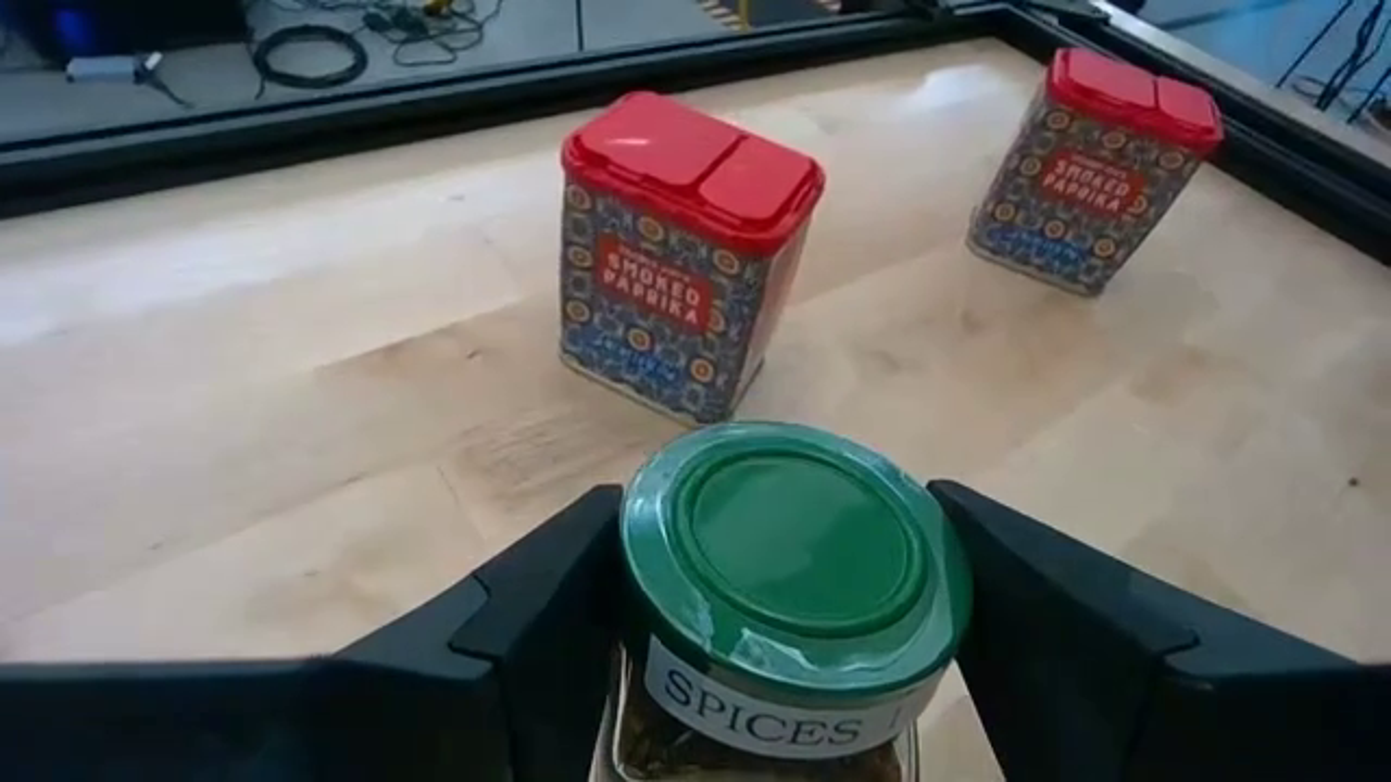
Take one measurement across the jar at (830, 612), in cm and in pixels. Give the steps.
Real span ~ 3.9 cm
Edge pixels: (625, 596), (966, 623)
Span in pixels = sqrt((966 - 625)**2 + (623 - 596)**2) = 342 px
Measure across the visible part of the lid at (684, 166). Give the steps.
Real span ~ 6.3 cm
Edge pixels: (587, 125), (805, 217)
Span in pixels = sqrt((805 - 587)**2 + (217 - 125)**2) = 237 px
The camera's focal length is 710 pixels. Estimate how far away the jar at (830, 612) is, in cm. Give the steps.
Depth = focal length * real span / span in pixels = 710 * 3.9 / 342 = 8.1 cm
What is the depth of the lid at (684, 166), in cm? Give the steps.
Depth = focal length * real span / span in pixels = 710 * 6.3 / 237 = 18.9 cm
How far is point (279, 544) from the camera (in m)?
0.182
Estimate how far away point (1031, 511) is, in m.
0.231
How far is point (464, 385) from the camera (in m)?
0.226
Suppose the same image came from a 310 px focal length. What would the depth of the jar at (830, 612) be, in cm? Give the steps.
Depth = focal length * real span / span in pixels = 310 * 3.9 / 342 = 3.5 cm
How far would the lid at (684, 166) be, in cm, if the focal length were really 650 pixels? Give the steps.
Depth = focal length * real span / span in pixels = 650 * 6.3 / 237 = 17.3 cm
